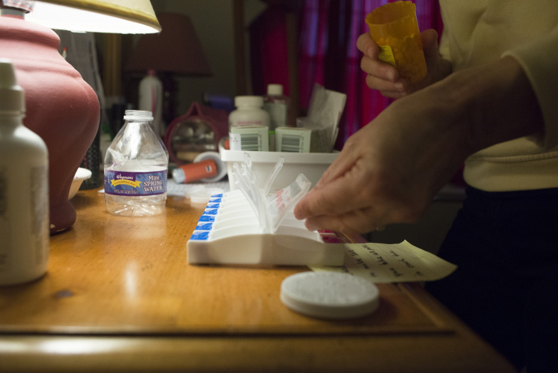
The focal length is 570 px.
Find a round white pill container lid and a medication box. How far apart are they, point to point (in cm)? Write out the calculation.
Round white pill container lid: pixel (330, 295), depth ≈ 40.1 cm
Medication box: pixel (288, 169), depth ≈ 69.7 cm
Gap across the image ≈ 10.0 cm
Depth gap = 69.7 - 40.1 = 29.6 cm
Distance = √(gap across the image² + depth gap²) = √(10.0² + 29.6²) = 31.2 cm
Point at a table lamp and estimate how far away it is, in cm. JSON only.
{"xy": [170, 56], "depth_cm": 128.5}
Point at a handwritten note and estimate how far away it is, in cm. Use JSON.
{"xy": [392, 262], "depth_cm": 49.1}
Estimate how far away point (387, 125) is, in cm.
43.6
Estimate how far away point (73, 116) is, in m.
0.517
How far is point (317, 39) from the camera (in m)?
1.495
